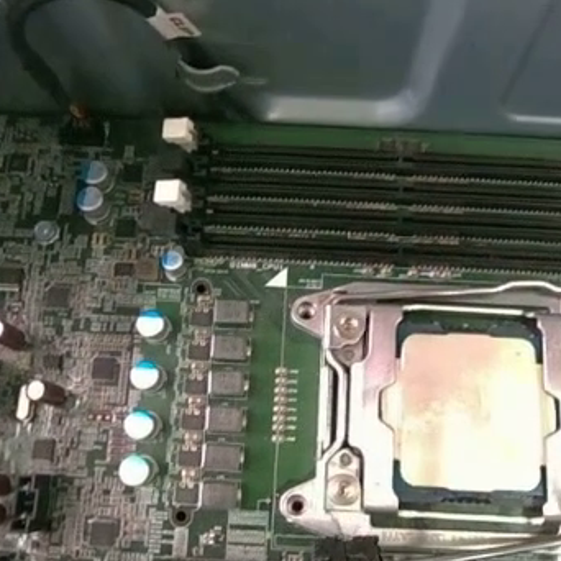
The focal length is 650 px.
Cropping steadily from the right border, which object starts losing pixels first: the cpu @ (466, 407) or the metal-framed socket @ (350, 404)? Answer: the cpu
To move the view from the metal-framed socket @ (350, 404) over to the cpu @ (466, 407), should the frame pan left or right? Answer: right
